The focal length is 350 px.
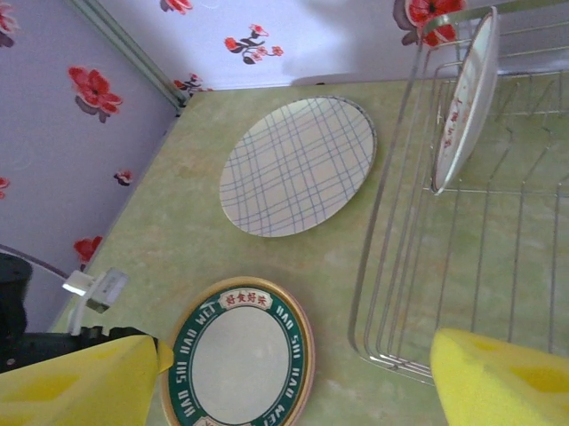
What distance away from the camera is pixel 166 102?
2.759 feet

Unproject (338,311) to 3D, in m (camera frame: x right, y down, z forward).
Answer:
(0.061, 0.117, 0.411)

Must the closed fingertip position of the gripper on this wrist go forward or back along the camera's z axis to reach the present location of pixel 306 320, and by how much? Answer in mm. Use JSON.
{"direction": "forward", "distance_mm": 301}

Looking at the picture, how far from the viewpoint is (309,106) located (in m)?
0.574

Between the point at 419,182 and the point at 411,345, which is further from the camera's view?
the point at 419,182

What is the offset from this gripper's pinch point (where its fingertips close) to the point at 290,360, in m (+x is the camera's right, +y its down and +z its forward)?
(0.002, 0.129, 0.294)

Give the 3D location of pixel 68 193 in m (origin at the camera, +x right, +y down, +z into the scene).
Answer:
(-0.446, -0.040, 0.699)

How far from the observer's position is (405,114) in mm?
503

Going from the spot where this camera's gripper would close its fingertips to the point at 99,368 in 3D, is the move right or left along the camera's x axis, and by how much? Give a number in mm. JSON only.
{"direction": "left", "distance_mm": 41}

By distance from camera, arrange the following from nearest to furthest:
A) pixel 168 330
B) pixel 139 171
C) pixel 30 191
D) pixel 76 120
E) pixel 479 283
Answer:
pixel 479 283
pixel 168 330
pixel 30 191
pixel 76 120
pixel 139 171

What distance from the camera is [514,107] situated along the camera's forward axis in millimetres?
431

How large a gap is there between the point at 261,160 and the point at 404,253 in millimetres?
276

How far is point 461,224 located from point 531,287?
9.3 cm

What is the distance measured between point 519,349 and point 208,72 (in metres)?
0.756

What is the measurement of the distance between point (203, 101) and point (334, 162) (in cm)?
41.3

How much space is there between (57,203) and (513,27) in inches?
31.71

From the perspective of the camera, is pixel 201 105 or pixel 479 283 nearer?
pixel 479 283

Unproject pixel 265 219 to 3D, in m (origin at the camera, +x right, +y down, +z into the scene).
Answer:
(-0.031, 0.009, 0.504)

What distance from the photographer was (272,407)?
0.369 metres

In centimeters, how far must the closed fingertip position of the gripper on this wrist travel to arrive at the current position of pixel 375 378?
31.3

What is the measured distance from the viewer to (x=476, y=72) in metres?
0.366

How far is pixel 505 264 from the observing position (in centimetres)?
35.5

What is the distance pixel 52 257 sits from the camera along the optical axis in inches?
27.33

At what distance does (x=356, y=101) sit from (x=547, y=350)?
0.412 meters

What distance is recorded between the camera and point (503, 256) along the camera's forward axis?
35.9 cm

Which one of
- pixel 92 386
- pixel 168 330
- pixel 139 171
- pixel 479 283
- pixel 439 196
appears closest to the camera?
pixel 92 386
